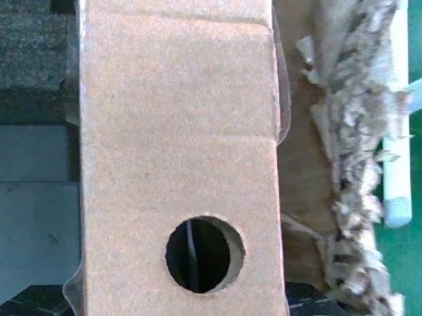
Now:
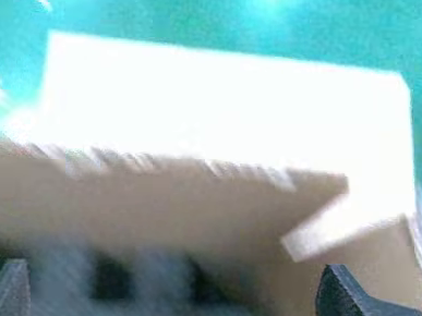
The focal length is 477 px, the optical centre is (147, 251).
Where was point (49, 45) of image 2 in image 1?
out of view
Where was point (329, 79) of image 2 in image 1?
out of view
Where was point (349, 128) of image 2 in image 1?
out of view
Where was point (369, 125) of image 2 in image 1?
out of view
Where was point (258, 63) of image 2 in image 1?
out of view
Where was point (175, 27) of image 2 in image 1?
out of view
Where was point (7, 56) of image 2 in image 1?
out of view
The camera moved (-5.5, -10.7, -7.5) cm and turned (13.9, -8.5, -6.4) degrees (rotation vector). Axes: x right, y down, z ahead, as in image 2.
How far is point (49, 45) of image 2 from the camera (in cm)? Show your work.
Same point in image 1: out of view, so can't triangulate
Depth ≈ 46.4 cm
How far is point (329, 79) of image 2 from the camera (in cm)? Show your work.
Same point in image 1: out of view, so can't triangulate
Depth ≈ 47.4 cm
